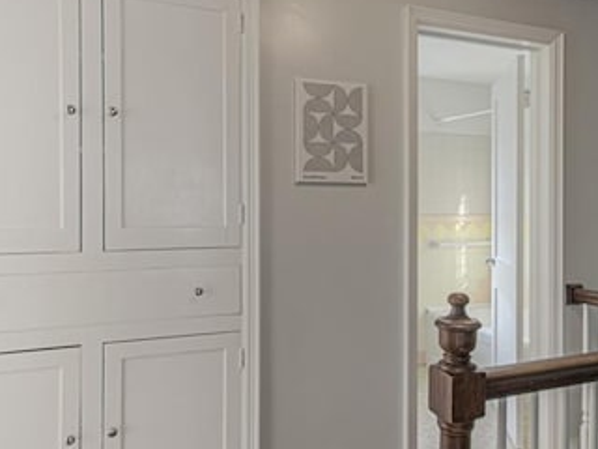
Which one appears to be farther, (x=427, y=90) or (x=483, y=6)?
(x=427, y=90)

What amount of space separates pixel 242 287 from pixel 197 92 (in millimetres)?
708

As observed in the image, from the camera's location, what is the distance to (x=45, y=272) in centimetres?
193

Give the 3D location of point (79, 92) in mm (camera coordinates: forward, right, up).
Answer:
(1928, -702, 430)

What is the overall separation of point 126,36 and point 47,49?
24 centimetres

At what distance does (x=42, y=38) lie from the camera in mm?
1885

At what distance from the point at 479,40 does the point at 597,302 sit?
1277mm

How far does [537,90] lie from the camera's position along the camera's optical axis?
266cm

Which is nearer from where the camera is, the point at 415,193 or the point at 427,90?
the point at 415,193

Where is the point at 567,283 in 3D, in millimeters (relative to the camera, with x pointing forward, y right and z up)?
(2648, 1267, -276)

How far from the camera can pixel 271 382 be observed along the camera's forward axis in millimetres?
2226

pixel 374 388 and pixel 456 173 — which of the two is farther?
pixel 456 173

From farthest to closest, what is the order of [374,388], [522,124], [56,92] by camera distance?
[522,124] → [374,388] → [56,92]

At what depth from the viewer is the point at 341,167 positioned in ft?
7.46

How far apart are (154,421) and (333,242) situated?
894 mm

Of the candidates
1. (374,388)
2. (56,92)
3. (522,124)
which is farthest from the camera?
(522,124)

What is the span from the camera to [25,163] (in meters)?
1.89

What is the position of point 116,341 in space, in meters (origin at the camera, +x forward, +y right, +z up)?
(2.01, -0.59, -0.38)

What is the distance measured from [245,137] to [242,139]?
0.01 metres

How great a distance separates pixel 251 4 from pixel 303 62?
0.29 meters

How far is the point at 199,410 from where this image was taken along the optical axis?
212cm

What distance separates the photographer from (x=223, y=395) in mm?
2137

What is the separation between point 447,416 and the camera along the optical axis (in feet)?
3.95
